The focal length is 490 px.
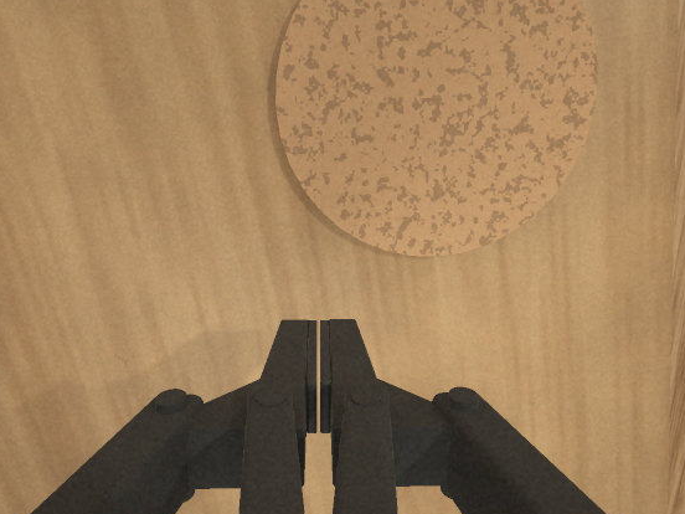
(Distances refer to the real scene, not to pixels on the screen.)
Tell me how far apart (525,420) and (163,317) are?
12.4 centimetres

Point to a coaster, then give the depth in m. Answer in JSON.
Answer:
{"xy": [436, 96], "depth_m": 0.131}

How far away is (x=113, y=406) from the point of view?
15.2 cm

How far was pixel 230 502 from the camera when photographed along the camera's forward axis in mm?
166

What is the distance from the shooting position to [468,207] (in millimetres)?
141

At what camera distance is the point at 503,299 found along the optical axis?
15.4 centimetres

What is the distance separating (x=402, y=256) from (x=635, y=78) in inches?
3.24

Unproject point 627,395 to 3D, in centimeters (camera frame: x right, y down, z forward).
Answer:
(9.7, 4.7, 16.8)

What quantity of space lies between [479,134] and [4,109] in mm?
128

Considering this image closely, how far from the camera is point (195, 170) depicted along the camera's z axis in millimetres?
135

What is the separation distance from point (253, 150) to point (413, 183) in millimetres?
46

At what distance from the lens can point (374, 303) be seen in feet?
0.494

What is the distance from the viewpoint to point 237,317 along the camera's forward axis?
0.148 meters

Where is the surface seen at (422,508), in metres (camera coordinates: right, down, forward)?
(0.028, 0.089, 0.174)

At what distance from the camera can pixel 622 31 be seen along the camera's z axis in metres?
0.135
